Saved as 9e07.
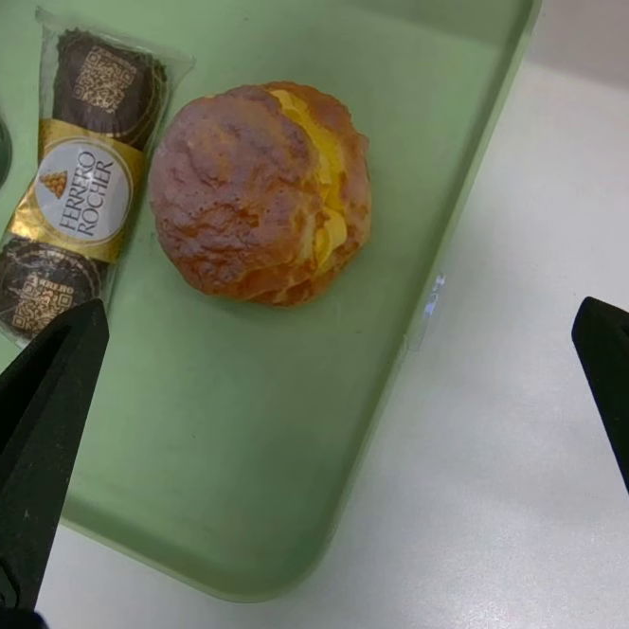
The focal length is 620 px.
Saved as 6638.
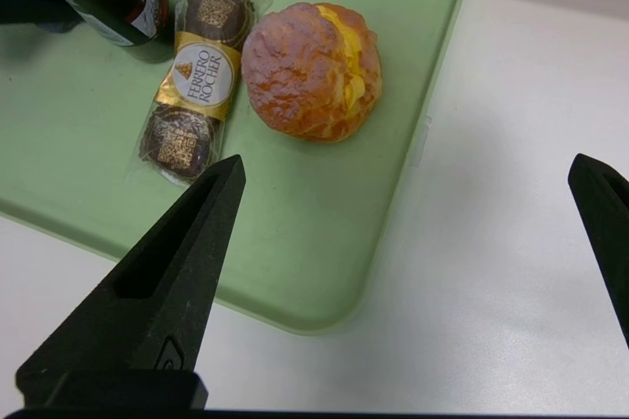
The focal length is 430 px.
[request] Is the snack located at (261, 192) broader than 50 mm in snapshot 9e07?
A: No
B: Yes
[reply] B
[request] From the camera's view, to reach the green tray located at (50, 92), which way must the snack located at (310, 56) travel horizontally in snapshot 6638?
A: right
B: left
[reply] B
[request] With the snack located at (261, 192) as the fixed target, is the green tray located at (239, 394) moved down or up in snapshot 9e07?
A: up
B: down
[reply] A
